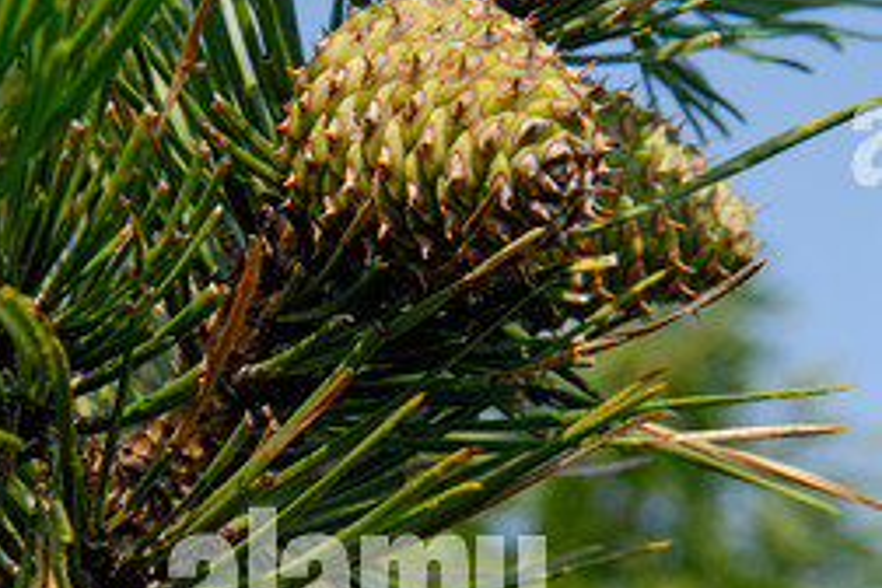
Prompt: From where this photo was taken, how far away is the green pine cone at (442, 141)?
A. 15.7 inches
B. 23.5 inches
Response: A.

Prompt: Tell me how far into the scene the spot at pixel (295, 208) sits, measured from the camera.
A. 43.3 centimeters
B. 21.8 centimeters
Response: A.

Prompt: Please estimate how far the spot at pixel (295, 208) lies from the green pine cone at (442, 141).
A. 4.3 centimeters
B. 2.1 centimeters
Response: A.

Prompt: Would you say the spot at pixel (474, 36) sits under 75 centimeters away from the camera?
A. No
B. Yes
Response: B.

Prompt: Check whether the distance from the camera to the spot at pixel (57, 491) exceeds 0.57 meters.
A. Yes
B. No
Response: B.

